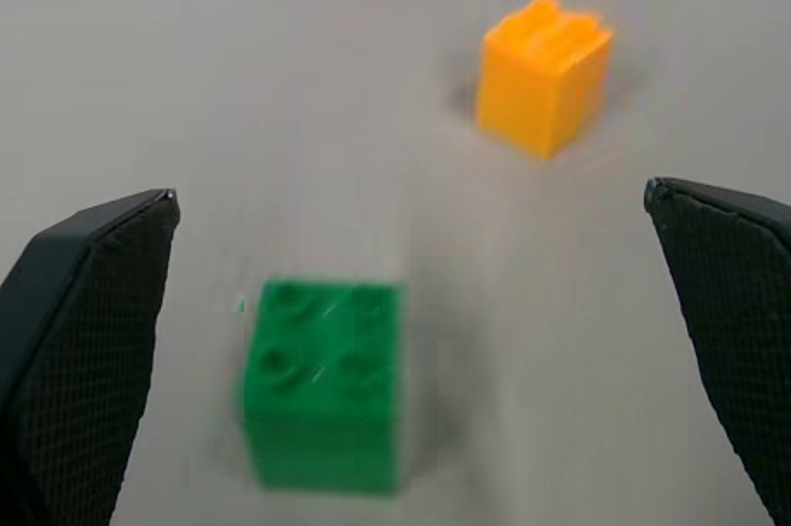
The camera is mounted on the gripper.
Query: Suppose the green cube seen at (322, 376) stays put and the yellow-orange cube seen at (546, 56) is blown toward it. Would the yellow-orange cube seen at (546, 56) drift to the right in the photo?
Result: no
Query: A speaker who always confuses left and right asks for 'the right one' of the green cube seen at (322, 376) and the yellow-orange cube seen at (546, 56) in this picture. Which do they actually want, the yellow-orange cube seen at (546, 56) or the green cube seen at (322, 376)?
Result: the green cube
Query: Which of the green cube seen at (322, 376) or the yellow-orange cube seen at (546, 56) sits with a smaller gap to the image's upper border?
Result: the yellow-orange cube
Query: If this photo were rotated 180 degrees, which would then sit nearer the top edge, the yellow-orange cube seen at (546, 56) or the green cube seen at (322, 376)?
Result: the green cube
